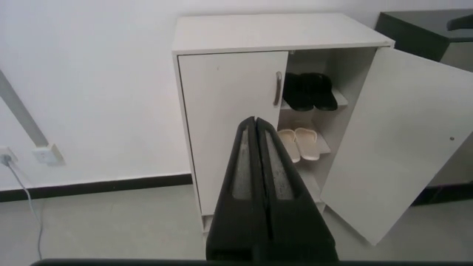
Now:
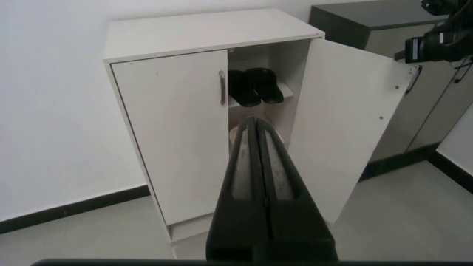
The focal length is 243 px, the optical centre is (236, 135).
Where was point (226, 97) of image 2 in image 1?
[280, 98]
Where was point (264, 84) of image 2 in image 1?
[319, 90]
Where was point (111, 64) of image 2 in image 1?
[178, 56]
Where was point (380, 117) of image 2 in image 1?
[451, 138]
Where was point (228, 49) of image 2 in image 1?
[289, 51]
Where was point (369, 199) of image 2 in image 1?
[419, 228]
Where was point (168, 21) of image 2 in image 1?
[232, 20]
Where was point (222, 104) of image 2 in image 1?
[275, 105]
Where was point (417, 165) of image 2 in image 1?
out of view
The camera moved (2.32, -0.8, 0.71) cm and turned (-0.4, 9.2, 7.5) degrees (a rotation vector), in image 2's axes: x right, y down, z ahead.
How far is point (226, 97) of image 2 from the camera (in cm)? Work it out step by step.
Match in image 1: (280, 98)
Lens distortion: small
Corrected for the turn = (280, 98) rotated by (0.4, -9.2, -7.5) degrees = (235, 94)
Shift in x = 235 − 226 = 9 px, too small to triangulate
Estimated depth ≈ 60.6 cm
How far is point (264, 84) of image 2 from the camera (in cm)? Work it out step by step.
Match in image 1: (319, 90)
Lens distortion: small
Corrected for the turn = (319, 90) rotated by (0.4, -9.2, -7.5) degrees = (271, 82)
Shift in x = 271 − 264 = 7 px, too small to triangulate
Estimated depth ≈ 79.2 cm
